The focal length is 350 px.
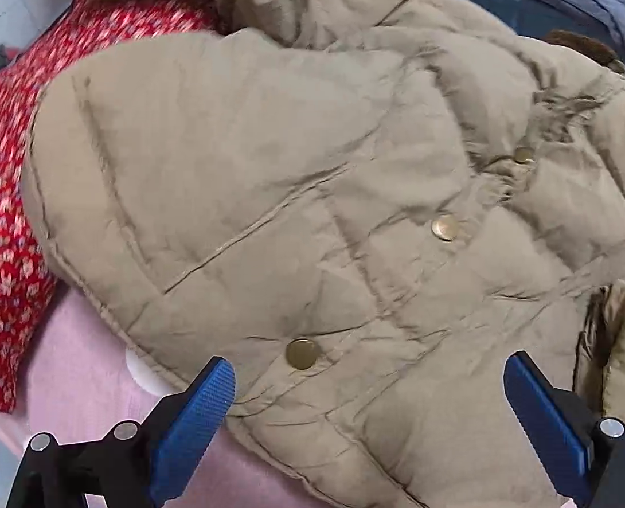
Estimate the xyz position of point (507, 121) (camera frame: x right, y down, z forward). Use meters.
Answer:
(0.135, -0.096, 0.210)

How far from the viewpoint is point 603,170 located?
20.6cm

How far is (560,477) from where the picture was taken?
0.053 metres

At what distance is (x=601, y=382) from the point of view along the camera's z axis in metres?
0.203

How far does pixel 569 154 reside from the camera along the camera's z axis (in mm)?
207

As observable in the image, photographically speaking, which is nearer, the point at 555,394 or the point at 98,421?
the point at 555,394

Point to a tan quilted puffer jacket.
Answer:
[347, 227]

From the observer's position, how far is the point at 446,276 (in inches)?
8.62

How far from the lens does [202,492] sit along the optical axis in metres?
0.233

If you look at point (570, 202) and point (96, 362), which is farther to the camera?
point (96, 362)

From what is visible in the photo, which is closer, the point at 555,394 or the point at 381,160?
the point at 555,394

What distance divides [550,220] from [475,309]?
83 mm

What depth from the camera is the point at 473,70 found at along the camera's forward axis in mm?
213

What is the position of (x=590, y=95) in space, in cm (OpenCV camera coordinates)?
(23.4, -14.1, 21.1)

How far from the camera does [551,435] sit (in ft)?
0.200

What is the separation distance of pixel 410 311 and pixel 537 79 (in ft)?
0.691

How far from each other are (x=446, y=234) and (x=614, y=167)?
0.174 metres

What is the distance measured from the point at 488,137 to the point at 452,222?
66 mm
